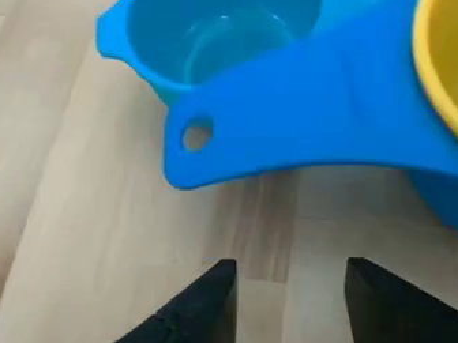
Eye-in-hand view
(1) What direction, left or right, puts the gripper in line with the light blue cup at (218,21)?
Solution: left
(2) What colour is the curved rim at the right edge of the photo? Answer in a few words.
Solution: Yellow.
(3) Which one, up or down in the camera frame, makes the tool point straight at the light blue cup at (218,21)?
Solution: up
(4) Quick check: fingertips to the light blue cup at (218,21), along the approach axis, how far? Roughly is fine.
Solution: 8 centimetres
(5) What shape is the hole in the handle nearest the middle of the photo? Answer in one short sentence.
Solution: The hole is roundish.
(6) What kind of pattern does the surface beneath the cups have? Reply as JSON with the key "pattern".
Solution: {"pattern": "wood grain"}
